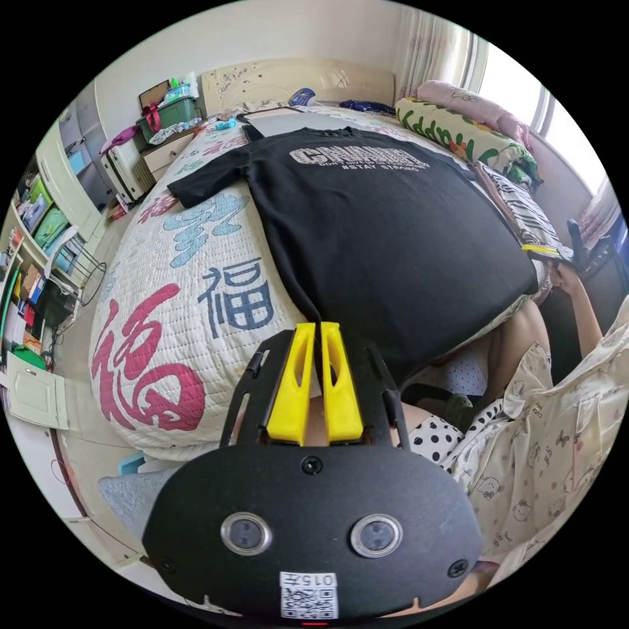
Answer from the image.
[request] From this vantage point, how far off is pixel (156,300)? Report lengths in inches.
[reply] 9.0 in
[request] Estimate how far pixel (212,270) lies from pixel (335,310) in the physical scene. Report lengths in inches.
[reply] 8.2 in
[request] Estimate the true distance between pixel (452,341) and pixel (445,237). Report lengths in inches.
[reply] 8.6 in
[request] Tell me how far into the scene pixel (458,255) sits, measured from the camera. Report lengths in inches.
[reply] 11.1 in
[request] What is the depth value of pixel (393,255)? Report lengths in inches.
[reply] 10.6 in
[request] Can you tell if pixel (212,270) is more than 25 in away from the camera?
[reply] No
